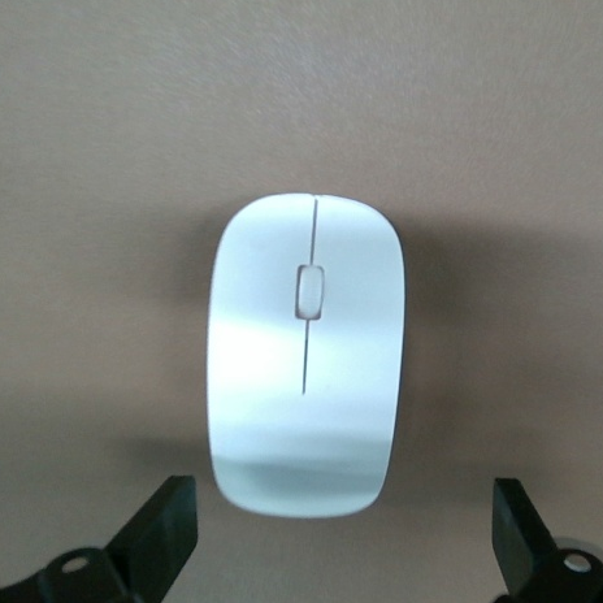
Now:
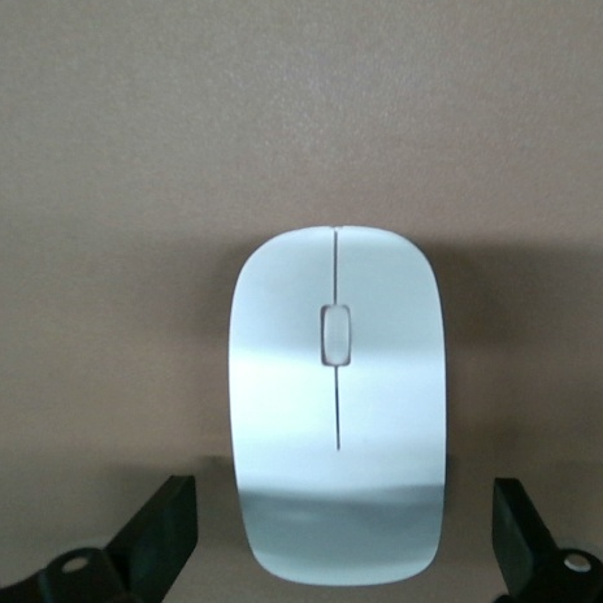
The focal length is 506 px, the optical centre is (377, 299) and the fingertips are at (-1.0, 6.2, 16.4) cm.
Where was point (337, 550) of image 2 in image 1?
[292, 486]
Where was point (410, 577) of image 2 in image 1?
[354, 513]
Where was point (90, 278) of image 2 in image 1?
[77, 222]
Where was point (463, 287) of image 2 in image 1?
[425, 260]
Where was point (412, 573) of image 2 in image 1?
[357, 509]
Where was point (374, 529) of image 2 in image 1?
[328, 469]
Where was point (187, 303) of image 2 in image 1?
[171, 253]
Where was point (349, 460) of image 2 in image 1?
[312, 403]
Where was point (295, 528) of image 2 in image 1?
[257, 469]
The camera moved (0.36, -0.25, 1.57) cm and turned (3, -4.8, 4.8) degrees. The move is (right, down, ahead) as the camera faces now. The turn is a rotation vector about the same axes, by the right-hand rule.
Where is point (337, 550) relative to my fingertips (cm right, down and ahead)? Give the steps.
Same point in image 1: (292, 486)
Lens distortion: small
Without the rotation = (292, 486) rotated by (-3, 4.8, -4.8) degrees = (351, 520)
Disparity in y = 520 - 550 = -30 px
Pixels from centre = 520 - 299 = 221 px
Depth = (focal length * move down - pixels from centre * move ahead) / disparity = (506 * (-0.25) - 221 * 1.57) / (-30) = (-126.5 - 346.97) / (-30) = -473.47 / (-30) = 15.8 cm
Right of the camera = (x - centre x) * depth / focal length = (337 - 377) * 15.8 / 506 = -1.2 cm
Down from the camera = (y - centre y) * depth / focal length = (550 - 299) * 15.8 / 506 = 7.8 cm
Offset = (right, down, depth) - fingertips = (-1.2, 7.8, 15.8) - (-1.0, 6.2, 16.4) = (-0.2, 1.6, -0.6) cm
Is that point where the fingertips would close? maybe
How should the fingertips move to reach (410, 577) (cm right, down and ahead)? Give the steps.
Same point in image 1: (354, 513)
Lens distortion: small
Without the rotation = (354, 513) rotated by (-3, 4.8, -4.8) degrees = (416, 545)
Disparity in y = 545 - 577 = -32 px
Pixels from centre = 545 - 299 = 246 px
Depth = (focal length * move down - pixels from centre * move ahead) / disparity = (506 * (-0.25) - 246 * 1.57) / (-32) = (-126.5 - 386.22) / (-32) = -512.72 / (-32) = 16.0 cm
Right of the camera = (x - centre x) * depth / focal length = (410 - 377) * 16.0 / 506 = 1.0 cm
Down from the camera = (y - centre y) * depth / focal length = (577 - 299) * 16.0 / 506 = 8.8 cm
Offset = (right, down, depth) - fingertips = (1.0, 8.8, 16.0) - (-1.0, 6.2, 16.4) = (2.0, 2.6, -0.4) cm
Is that point where the fingertips would close? no
